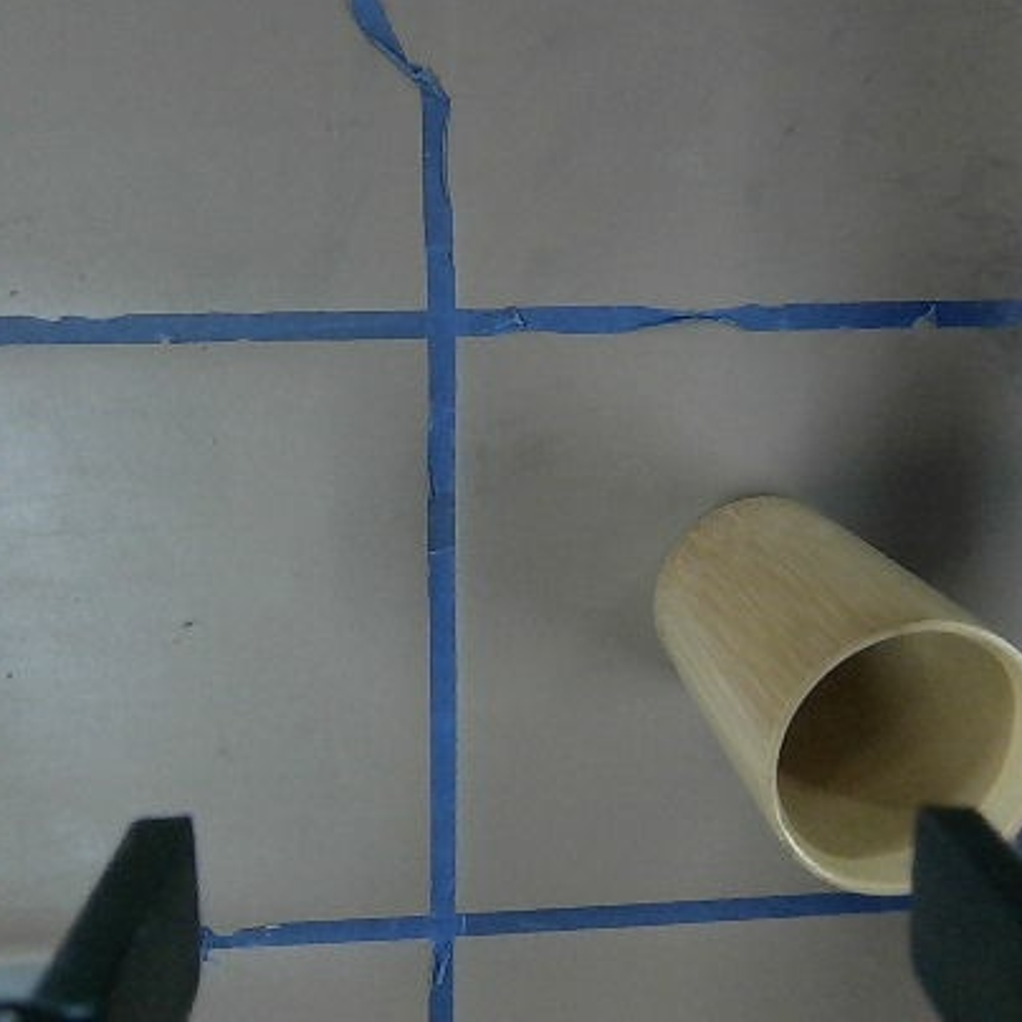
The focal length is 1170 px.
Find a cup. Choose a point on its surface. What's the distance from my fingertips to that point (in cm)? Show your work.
Where the fingertips would meet: pixel (549, 847), depth ≈ 16.0 cm
Cup: pixel (856, 694), depth ≈ 42.1 cm
Ahead = object depth - fingertip depth = 42.1 - 16.0 = 26.1 cm
Right of the fingertips ≈ 12.8 cm
Down from the fingertips ≈ 4.3 cm
Distance = sqrt(ahead^2 + right^2 + down^2) = sqrt(26.1^2 + 12.8^2 + 4.3^2) = 29.4 cm
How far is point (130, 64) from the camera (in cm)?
39.2
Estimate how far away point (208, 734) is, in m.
0.439
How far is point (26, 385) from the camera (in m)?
0.409
